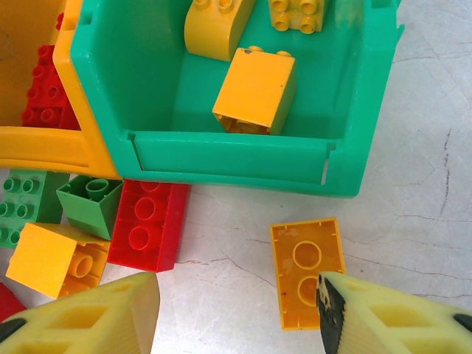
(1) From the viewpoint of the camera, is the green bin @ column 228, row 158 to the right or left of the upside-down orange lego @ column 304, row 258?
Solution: left
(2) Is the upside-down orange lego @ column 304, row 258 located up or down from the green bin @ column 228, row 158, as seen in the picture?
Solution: down
